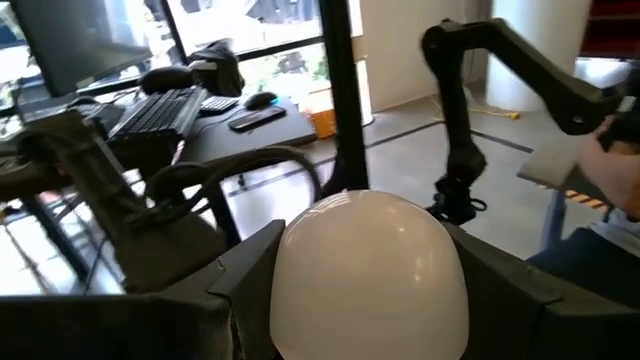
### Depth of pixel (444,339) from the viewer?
3 in

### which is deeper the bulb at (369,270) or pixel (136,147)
pixel (136,147)

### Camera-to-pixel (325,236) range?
4 in

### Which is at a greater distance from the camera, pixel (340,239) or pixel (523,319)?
pixel (340,239)

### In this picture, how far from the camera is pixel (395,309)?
3 in

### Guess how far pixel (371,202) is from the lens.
4 in

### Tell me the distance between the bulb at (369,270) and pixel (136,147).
19 in

